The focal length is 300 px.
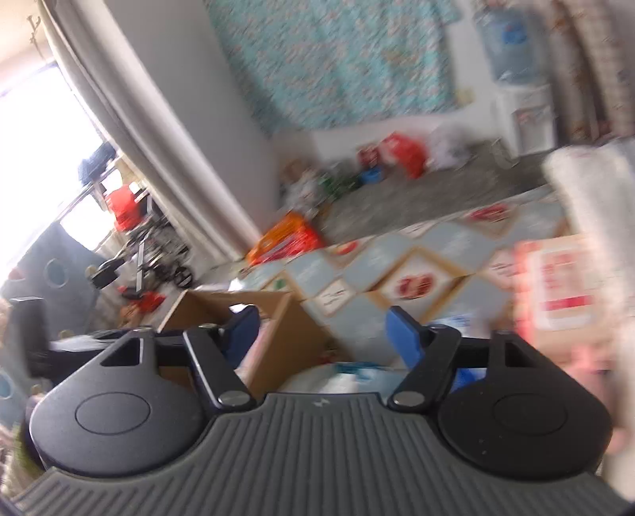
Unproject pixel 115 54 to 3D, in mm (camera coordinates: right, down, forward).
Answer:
(-1147, -1057, 1076)

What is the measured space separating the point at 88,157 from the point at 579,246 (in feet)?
8.92

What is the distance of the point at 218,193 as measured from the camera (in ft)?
5.25

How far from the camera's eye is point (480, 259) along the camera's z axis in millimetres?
419

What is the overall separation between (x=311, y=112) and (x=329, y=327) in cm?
155.6

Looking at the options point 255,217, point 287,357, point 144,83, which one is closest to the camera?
point 287,357

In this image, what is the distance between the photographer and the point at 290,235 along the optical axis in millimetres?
1670

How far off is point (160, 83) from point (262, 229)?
1.06 metres

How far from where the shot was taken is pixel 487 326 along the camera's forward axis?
1.105ft

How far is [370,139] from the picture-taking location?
5.667ft

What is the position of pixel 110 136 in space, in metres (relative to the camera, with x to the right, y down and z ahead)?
(-1.207, -0.619, 1.285)

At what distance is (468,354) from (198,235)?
1842 millimetres

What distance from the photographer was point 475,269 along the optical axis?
0.41 meters

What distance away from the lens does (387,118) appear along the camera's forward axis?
159.2 cm

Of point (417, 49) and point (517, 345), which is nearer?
point (517, 345)

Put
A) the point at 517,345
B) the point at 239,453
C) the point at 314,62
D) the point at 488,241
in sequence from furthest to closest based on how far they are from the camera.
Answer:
1. the point at 314,62
2. the point at 488,241
3. the point at 517,345
4. the point at 239,453

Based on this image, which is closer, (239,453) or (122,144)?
(239,453)

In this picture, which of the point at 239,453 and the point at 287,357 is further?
the point at 287,357

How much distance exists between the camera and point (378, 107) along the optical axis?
5.138ft

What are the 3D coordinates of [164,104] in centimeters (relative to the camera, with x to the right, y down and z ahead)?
(-82.4, -73.3, 125.8)

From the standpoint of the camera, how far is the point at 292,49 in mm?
1447

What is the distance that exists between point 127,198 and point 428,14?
7.608 ft

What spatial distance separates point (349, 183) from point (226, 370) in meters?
1.83
